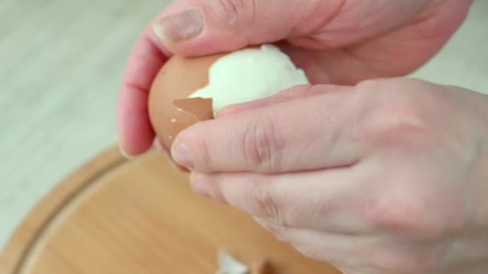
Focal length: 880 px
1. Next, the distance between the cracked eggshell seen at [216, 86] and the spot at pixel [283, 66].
2.7 centimetres
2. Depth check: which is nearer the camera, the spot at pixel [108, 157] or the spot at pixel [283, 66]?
the spot at pixel [283, 66]
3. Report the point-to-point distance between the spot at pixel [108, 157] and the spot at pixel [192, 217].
5.2 centimetres
